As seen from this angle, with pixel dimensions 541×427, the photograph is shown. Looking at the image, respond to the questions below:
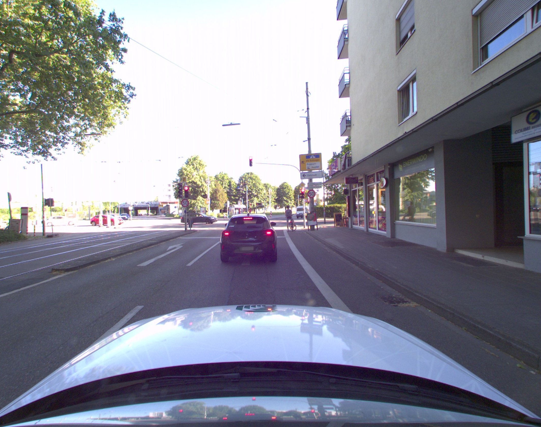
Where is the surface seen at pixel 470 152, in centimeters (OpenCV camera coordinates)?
(558, -170, 740)

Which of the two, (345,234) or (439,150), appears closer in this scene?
(439,150)

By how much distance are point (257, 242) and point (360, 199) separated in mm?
10429

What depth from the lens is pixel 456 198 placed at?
7430mm

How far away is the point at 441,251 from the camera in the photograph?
758 centimetres

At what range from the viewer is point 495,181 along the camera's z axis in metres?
7.60

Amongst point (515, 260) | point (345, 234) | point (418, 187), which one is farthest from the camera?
point (345, 234)

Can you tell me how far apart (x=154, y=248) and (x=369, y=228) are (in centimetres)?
1090

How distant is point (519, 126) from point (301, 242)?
7.81 m

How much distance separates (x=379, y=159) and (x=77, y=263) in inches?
428

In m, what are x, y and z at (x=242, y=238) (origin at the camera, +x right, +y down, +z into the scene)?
(-0.85, 0.72, 7.16)

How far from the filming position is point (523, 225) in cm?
536

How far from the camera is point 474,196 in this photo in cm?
741

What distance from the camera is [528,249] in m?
5.26

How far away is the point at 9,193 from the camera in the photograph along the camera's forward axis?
14.8 meters

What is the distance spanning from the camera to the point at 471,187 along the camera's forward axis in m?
7.40

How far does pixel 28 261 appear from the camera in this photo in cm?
761

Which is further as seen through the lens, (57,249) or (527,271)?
(57,249)

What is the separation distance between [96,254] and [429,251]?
10.5 m

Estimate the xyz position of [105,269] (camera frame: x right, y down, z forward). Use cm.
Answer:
(-451, 150, 641)

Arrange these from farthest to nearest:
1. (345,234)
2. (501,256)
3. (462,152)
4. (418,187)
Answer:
(345,234) → (418,187) → (462,152) → (501,256)

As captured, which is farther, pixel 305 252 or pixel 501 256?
pixel 305 252

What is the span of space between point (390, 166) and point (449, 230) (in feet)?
13.8
